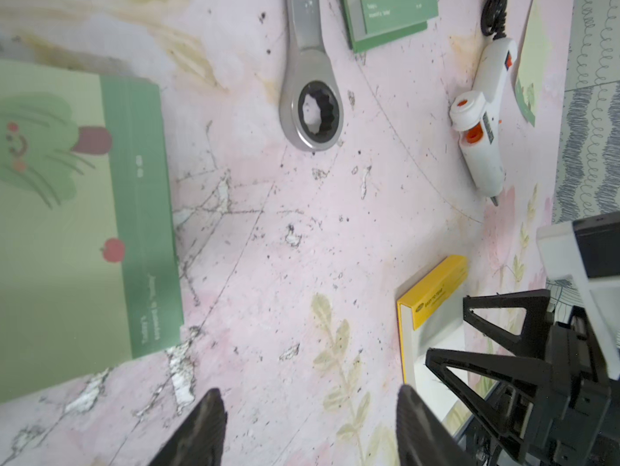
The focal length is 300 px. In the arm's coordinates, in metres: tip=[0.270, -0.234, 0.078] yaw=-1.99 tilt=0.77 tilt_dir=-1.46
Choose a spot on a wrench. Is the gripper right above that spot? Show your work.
Wrench: pixel (308, 76)
Where the gripper would land: (223, 335)
Error right in the picture ≈ 0.040 m
Error up in the picture ≈ 0.116 m
Picture right, in the arm's axes = (cos(yaw), sin(yaw)) = (cos(-1.99), sin(-1.99)) = (-0.407, -0.913)
Picture up, in the arm's axes = (-sin(yaw), cos(yaw)) = (0.913, -0.407)
Move = error right · picture right + error up · picture up = 0.040 · (-0.407, -0.913) + 0.116 · (0.913, -0.407) = (0.090, -0.084) m
Goal = tip + move = (0.270, -0.234) + (0.090, -0.084) = (0.360, -0.318) m
Length of the move = √(0.090² + (-0.084)²) = 0.123 m
Lined up (within 0.02 m)? 0.123 ≥ 0.02, so no
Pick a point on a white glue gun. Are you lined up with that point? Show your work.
White glue gun: pixel (473, 113)
Where the gripper would land: (223, 335)
Error right in the picture ≈ 0.208 m
Error up in the picture ≈ 0.126 m
Picture right, in the arm's axes = (cos(yaw), sin(yaw)) = (cos(-1.99), sin(-1.99)) = (-0.407, -0.913)
Picture up, in the arm's axes = (-sin(yaw), cos(yaw)) = (0.913, -0.407)
Move = error right · picture right + error up · picture up = 0.208 · (-0.407, -0.913) + 0.126 · (0.913, -0.407) = (0.030, -0.241) m
Goal = tip + move = (0.270, -0.234) + (0.030, -0.241) = (0.300, -0.475) m
Length of the move = √(0.030² + (-0.241)²) = 0.243 m
Lined up (within 0.02 m)? 0.243 ≥ 0.02, so no
